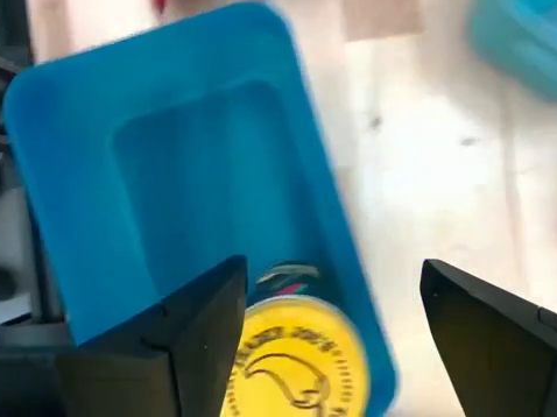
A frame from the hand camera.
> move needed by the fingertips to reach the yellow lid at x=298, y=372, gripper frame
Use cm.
1 cm to the left, 3 cm down and 1 cm back to reach the yellow lid at x=298, y=372.
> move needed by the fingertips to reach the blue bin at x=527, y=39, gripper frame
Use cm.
9 cm to the right, 7 cm up and 9 cm forward to reach the blue bin at x=527, y=39.
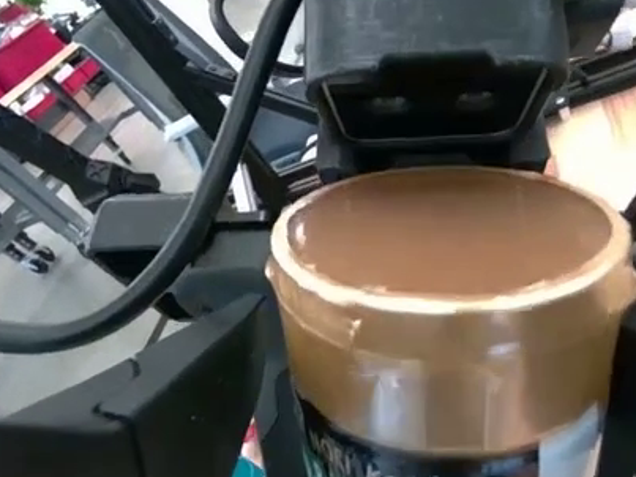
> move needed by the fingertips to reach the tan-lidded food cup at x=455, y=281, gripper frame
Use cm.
0 cm to the right, 2 cm up and 3 cm back to reach the tan-lidded food cup at x=455, y=281.
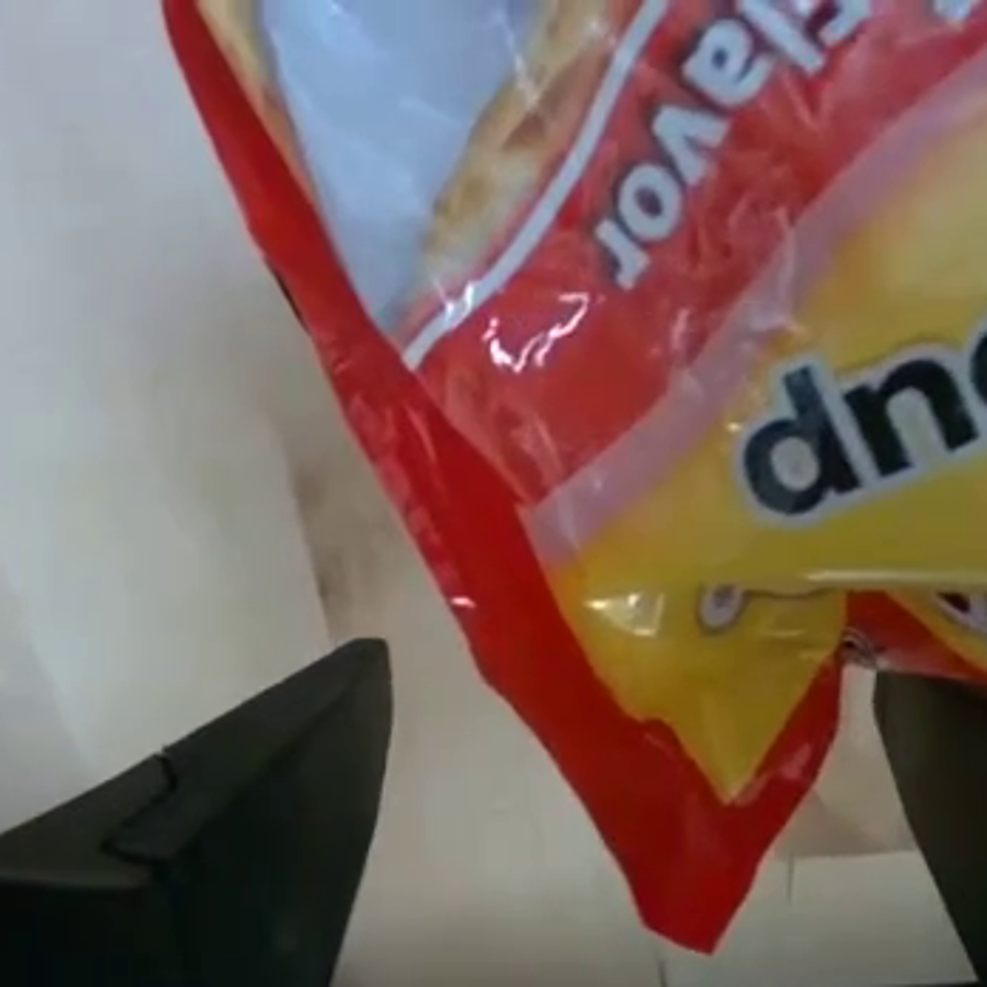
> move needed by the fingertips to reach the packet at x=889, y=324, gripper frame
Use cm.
1 cm to the right, 5 cm up and 4 cm back to reach the packet at x=889, y=324.
